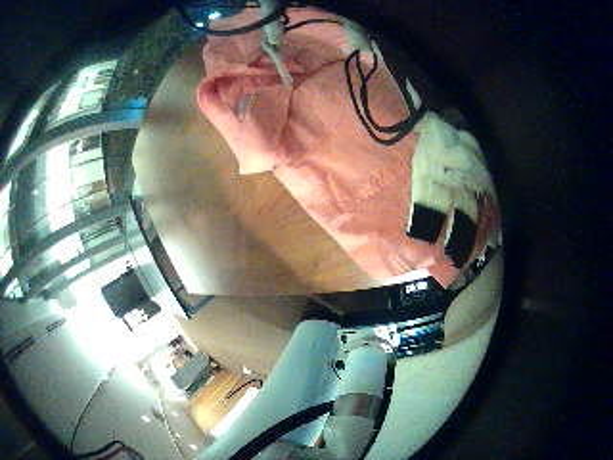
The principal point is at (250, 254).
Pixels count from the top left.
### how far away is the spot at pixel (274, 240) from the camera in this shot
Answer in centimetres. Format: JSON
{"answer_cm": 20.4}

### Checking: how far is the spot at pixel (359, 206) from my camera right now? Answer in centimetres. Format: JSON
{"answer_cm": 12.3}

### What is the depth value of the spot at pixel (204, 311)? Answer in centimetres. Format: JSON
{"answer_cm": 271.2}

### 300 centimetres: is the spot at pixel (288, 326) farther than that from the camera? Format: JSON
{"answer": false}

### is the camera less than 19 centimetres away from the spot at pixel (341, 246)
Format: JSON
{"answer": true}

